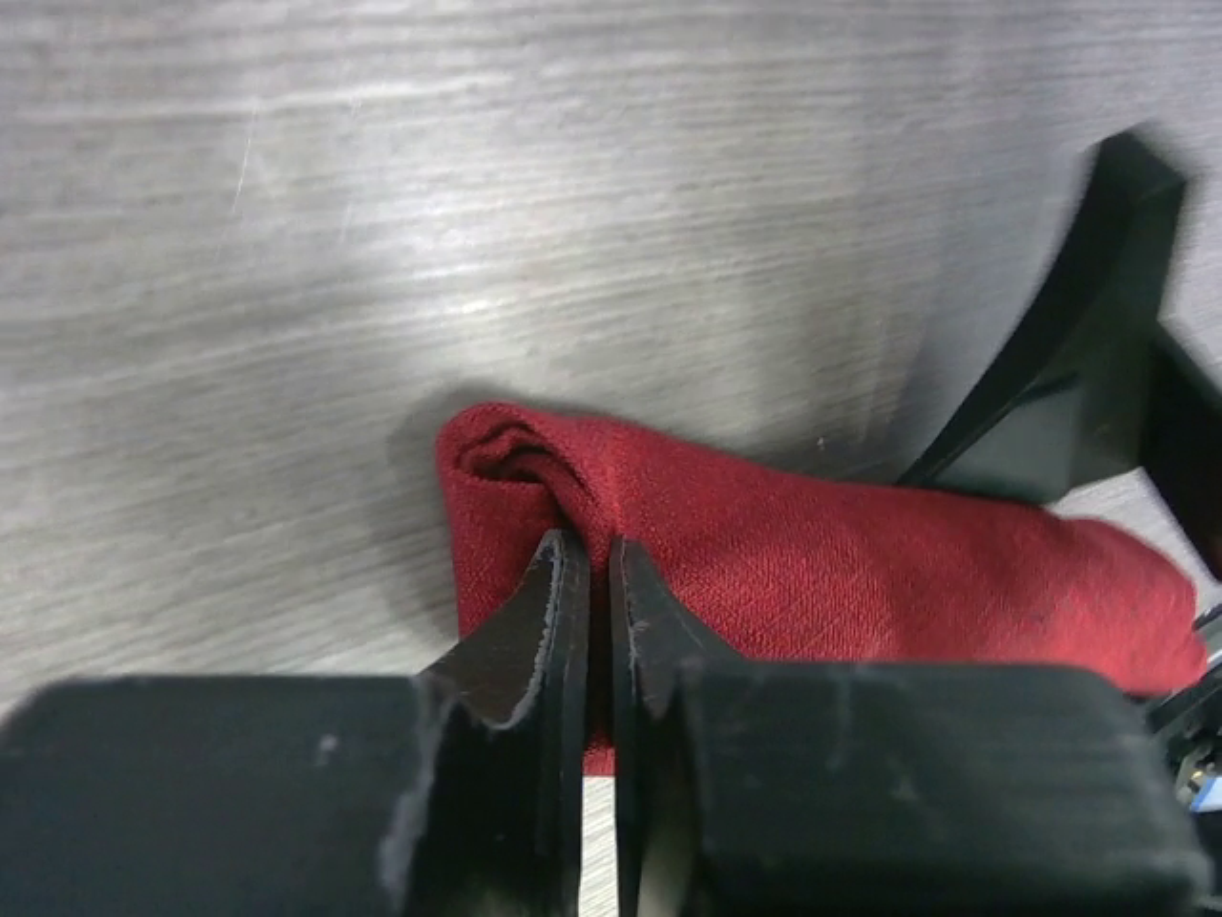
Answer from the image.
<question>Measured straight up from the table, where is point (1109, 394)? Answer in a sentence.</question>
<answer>Measured up from the table, point (1109, 394) is at 4.7 cm.</answer>
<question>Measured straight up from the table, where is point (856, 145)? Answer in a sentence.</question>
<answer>Point (856, 145) is 0.0 cm above the table.</answer>
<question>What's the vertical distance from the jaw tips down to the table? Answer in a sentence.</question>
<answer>To bring its tips level with the table, the hand must descend 2.0 cm.</answer>
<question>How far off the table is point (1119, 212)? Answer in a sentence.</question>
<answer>Point (1119, 212) is 5.3 cm above the table.</answer>
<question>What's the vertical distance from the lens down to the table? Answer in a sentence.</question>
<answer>The lens's height over the table is 13.7 cm.</answer>
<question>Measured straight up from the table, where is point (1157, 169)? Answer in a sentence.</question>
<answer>Relative to the table, the height of point (1157, 169) is 5.6 cm.</answer>
